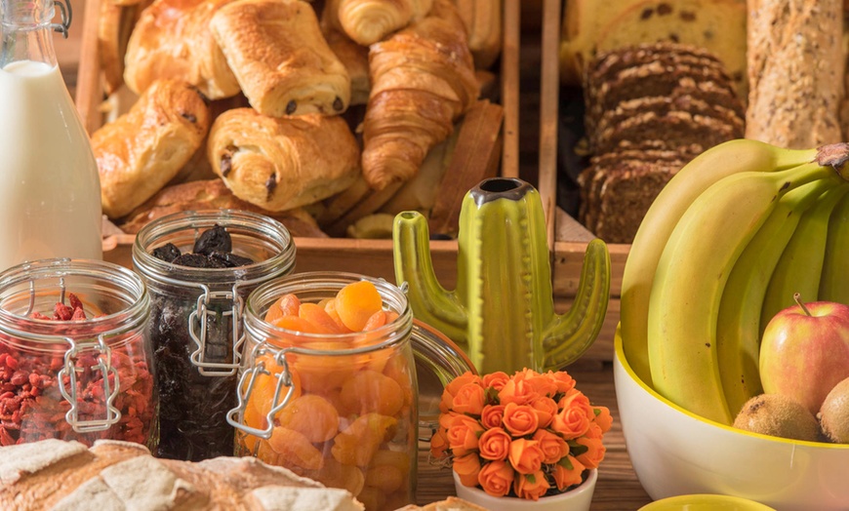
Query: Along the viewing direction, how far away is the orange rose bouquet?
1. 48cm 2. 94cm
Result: 2. 94cm
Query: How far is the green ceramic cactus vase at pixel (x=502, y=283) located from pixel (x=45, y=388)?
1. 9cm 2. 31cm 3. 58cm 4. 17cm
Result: 2. 31cm
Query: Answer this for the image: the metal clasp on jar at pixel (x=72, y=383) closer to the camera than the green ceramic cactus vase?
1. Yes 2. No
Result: 1. Yes
